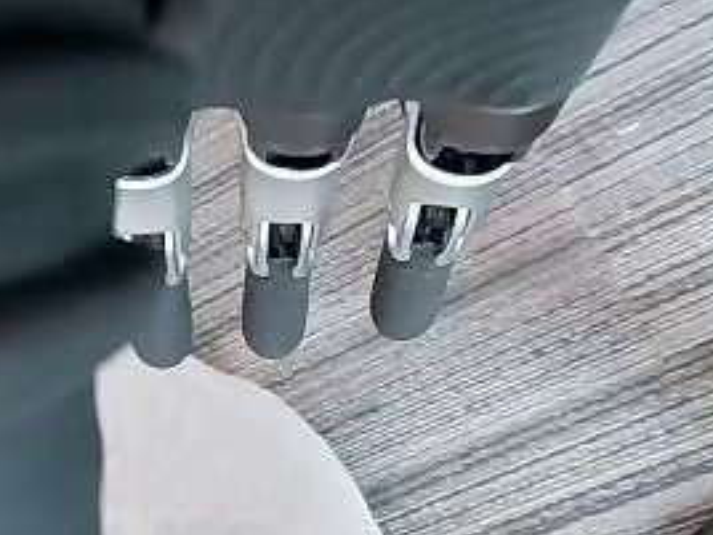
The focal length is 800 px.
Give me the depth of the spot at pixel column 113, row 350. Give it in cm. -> I'd say 6.2 centimeters.
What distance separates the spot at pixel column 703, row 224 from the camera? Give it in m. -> The camera is 0.503 meters from the spot at pixel column 703, row 224.
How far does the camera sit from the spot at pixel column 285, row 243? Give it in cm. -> Approximately 17.2 centimeters.
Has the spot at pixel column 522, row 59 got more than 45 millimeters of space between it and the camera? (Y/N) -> Y
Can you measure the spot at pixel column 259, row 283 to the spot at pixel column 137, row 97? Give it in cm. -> I'd say 12.2 centimeters.
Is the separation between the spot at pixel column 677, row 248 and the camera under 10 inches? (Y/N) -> N
